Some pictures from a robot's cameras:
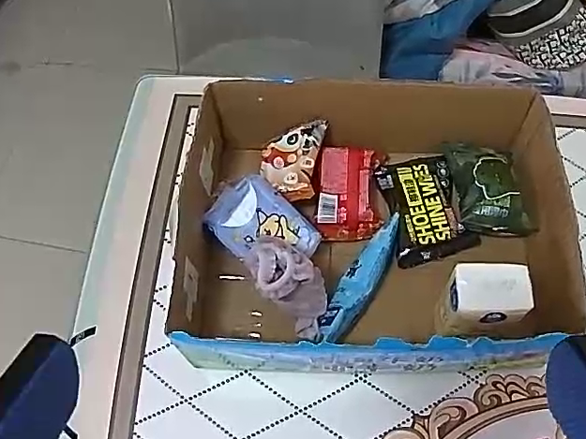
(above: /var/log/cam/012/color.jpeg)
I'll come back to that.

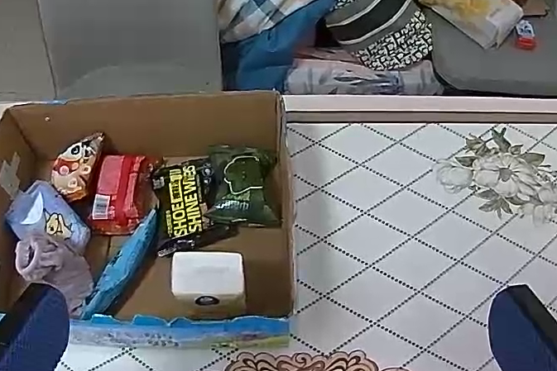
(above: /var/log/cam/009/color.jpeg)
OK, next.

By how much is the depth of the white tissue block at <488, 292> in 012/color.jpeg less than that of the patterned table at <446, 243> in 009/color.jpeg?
0.130 meters

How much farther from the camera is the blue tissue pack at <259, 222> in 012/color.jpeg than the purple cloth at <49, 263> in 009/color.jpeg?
0.095 meters

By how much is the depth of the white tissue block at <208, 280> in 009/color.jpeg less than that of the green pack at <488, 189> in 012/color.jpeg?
0.101 meters

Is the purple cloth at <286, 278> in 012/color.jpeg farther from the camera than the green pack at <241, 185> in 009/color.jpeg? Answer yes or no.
No

